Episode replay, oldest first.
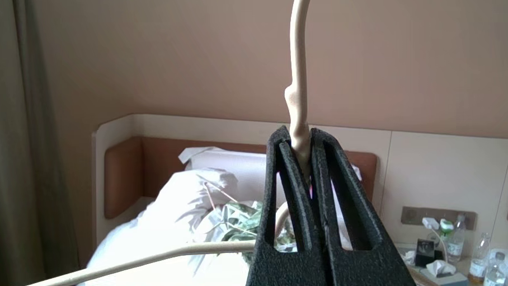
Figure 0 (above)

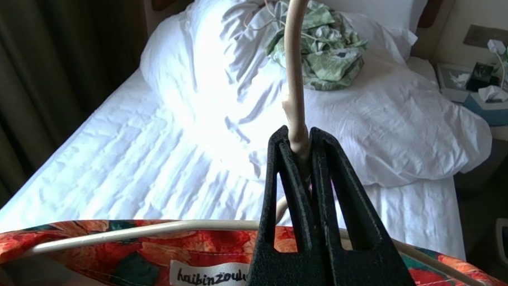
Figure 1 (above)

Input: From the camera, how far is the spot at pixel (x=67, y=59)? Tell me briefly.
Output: Around 1.85 m.
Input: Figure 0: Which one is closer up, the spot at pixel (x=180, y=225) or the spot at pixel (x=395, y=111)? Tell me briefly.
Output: the spot at pixel (x=180, y=225)
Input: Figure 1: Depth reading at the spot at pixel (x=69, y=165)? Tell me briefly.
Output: 1.04 m, roughly.
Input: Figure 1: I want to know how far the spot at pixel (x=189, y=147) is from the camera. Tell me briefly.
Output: About 1.11 m.
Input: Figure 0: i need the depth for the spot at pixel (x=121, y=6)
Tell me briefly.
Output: Its depth is about 1.65 m.
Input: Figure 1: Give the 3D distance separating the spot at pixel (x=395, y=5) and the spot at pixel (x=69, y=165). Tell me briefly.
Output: That's roughly 1.19 m.
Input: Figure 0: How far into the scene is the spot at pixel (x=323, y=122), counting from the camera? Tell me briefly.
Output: It's 1.62 m away.
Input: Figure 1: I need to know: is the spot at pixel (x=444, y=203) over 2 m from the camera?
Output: No
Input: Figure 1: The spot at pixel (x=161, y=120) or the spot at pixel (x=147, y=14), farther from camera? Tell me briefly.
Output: That's the spot at pixel (x=147, y=14).
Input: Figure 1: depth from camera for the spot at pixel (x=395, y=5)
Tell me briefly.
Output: It's roughly 1.27 m from the lens.
